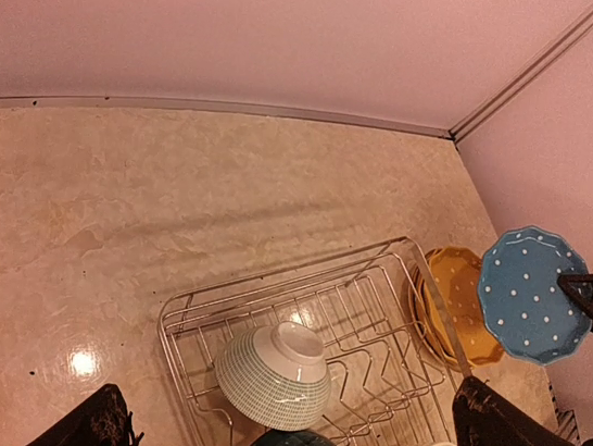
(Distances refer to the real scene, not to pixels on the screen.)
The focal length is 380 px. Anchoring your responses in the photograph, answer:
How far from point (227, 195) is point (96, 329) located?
0.754 feet

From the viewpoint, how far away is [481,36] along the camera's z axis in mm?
579

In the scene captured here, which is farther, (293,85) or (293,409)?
(293,85)

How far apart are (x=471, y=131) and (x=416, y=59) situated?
13.85 inches

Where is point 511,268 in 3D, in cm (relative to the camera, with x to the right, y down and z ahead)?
(29.7, 6.3, 47.3)

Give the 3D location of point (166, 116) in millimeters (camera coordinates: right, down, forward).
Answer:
(-176, -144, 487)

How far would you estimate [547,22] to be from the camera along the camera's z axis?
566 millimetres

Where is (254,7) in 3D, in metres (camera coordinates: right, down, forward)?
(-0.050, -0.267, 0.423)

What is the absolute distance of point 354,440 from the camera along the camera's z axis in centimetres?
40.5

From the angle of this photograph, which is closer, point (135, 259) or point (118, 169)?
point (135, 259)

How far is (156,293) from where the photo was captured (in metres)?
0.381

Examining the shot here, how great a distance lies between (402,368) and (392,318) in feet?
0.237

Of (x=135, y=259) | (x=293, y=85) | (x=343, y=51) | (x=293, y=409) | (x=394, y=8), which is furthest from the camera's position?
(x=293, y=85)

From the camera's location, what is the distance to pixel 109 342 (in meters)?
0.334

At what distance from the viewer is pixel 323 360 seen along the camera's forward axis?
31.6cm

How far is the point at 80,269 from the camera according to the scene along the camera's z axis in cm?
35.0

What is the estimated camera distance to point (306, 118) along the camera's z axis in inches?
25.20

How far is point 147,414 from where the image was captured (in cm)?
31.9

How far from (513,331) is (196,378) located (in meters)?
0.393

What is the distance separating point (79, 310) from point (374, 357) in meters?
0.356

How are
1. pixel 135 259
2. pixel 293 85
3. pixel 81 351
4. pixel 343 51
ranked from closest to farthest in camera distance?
pixel 81 351 → pixel 135 259 → pixel 343 51 → pixel 293 85

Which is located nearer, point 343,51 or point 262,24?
point 262,24

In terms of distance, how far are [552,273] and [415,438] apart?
0.978 feet
